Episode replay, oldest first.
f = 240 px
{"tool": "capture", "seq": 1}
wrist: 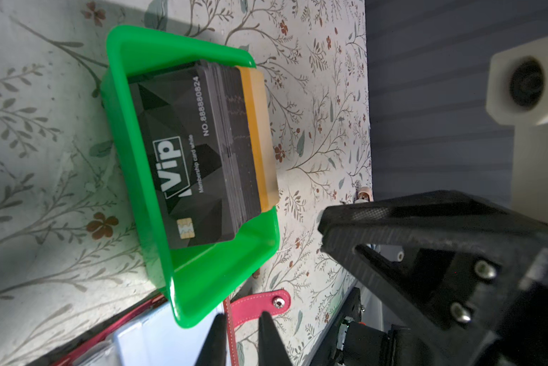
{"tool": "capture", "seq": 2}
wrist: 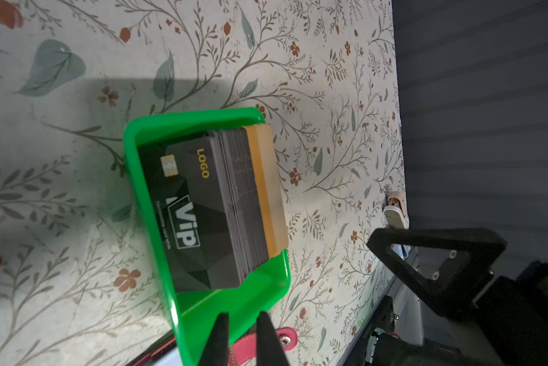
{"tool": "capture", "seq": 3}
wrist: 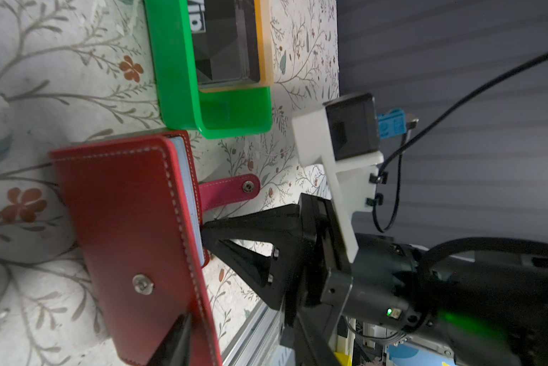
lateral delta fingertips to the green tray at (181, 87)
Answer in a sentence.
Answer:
The horizontal offset in the image from the tool tip to the green tray at (181, 87) is 3.2 centimeters left.
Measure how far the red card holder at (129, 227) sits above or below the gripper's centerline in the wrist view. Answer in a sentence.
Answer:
On the wrist cam picture, the red card holder at (129, 227) is away from where the fingers aim, vertically, by 3.2 centimeters up.
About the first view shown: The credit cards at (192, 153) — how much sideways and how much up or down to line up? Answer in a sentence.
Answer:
Aligning the claw with the credit cards at (192, 153) in the gripper frame takes 2.4 centimeters left and 4.8 centimeters up.
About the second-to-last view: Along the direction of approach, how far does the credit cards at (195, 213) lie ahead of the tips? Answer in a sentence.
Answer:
The approach-axis offset between the TCP and the credit cards at (195, 213) is 5.8 centimeters.
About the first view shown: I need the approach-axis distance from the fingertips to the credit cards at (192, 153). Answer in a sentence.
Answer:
The gripper's remaining advance to be level with the credit cards at (192, 153) is 5.9 centimeters.
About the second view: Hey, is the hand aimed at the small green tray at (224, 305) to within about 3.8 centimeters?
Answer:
no
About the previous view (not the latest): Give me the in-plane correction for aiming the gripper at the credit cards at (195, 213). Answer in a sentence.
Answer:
For the TCP to aim directly at the credit cards at (195, 213), the required in-plane correction is 2.5 centimeters left and 1.4 centimeters up.
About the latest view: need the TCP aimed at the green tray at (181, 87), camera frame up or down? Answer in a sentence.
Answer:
From the wrist cam's viewpoint, getting the tool on the green tray at (181, 87) means going up.
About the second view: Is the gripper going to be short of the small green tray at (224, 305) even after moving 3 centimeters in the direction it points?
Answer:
yes
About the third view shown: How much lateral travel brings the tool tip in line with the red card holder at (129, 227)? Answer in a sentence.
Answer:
The TCP must translate sideways to align with the red card holder at (129, 227), by 4.4 centimeters left.
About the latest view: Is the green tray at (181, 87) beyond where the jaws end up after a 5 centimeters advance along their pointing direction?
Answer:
yes
